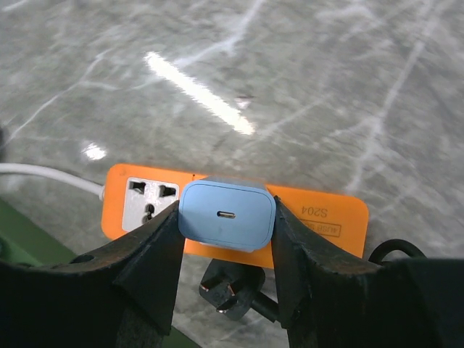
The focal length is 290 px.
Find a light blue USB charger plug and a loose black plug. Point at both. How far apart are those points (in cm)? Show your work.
Light blue USB charger plug: pixel (227, 210), depth ≈ 12.7 cm
Loose black plug: pixel (232, 286), depth ≈ 16.9 cm
Offset across the image ≈ 5.1 cm
Depth offset = 16.9 − 12.7 = 4.2 cm
Distance = √(offset across the image² + depth offset²) = √(5.1² + 4.2²) = 6.6 cm
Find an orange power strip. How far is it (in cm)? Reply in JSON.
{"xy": [326, 214], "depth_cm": 16.6}
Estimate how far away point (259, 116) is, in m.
0.196
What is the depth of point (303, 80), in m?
0.192
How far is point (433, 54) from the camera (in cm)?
18.2
